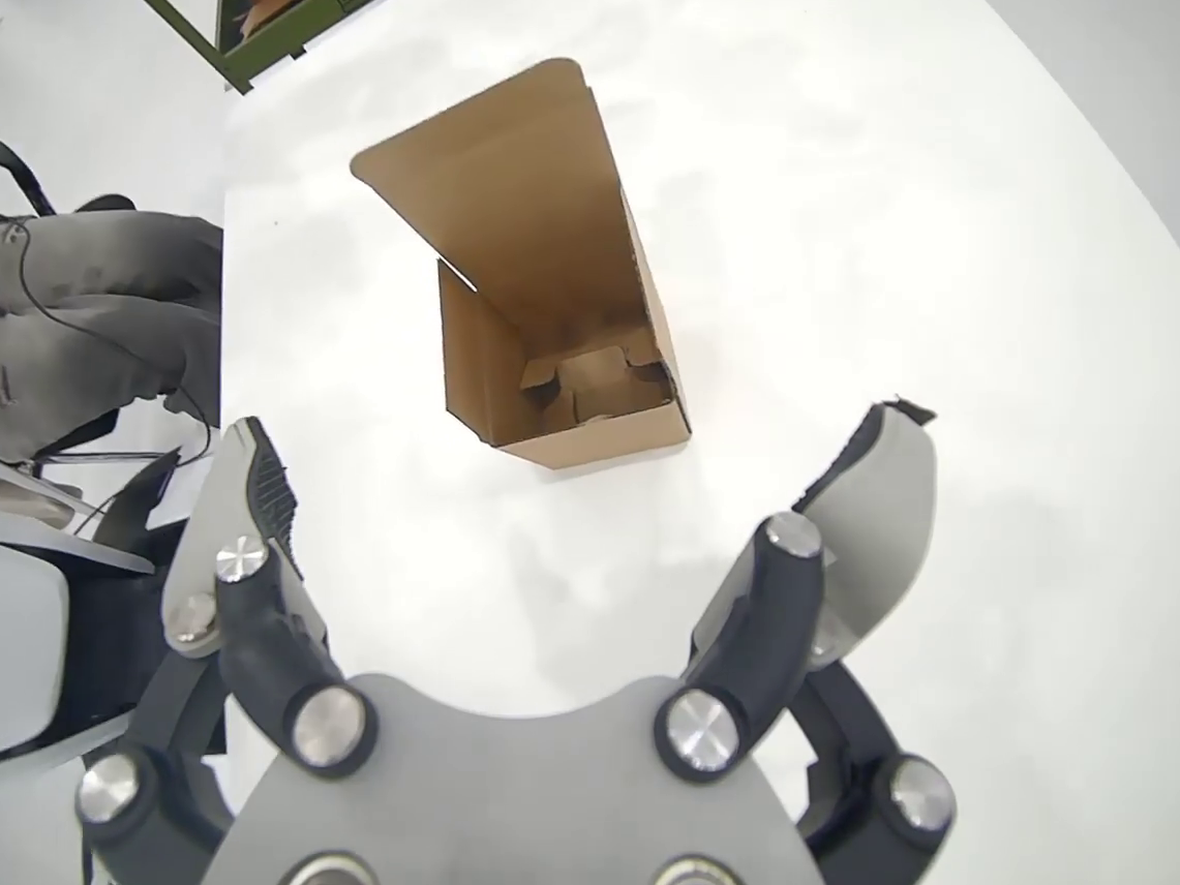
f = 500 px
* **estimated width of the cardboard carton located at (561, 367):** 10.1 cm
